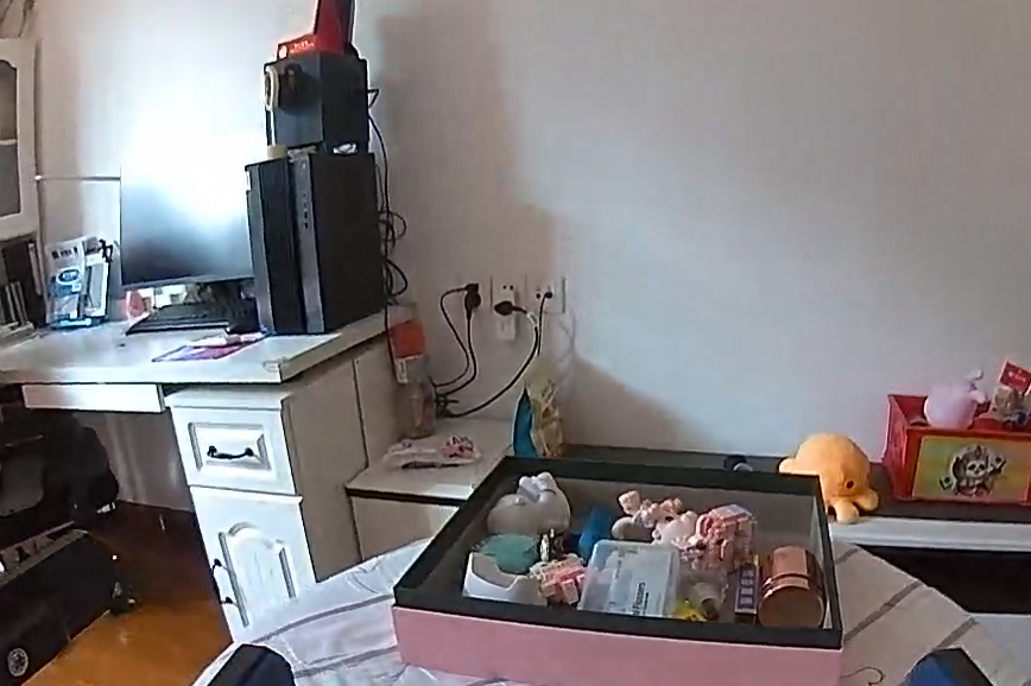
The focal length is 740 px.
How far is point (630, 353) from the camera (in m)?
1.639
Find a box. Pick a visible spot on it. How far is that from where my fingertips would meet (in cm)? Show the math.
Where the fingertips would meet: at (601, 649), depth ≈ 12.9 cm
Box: at (487, 639), depth ≈ 44.8 cm
Ahead = object depth - fingertip depth = 44.8 - 12.9 = 31.9 cm
Right of the fingertips ≈ -6.9 cm
Down from the fingertips ≈ 8.4 cm
Total distance = √(ahead² + right² + down²) = √(31.9² + (-6.9)² + 8.4²) = 33.7 cm
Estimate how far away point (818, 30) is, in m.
1.319
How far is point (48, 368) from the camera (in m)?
1.397
